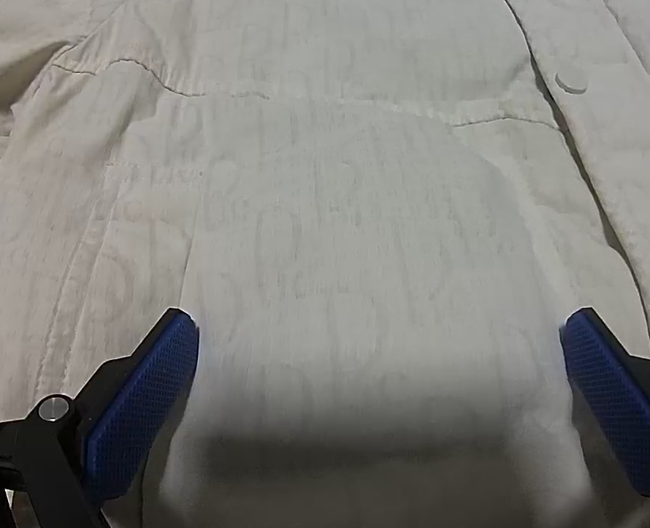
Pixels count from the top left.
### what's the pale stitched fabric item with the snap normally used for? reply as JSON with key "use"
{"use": "wearing as clothing"}

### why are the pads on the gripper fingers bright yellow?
They're not yellow, they're blue.

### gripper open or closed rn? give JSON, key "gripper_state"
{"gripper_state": "open"}

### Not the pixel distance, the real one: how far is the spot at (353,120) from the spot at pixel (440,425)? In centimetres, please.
10.8 cm.

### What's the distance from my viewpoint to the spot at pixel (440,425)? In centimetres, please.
9.7 cm.

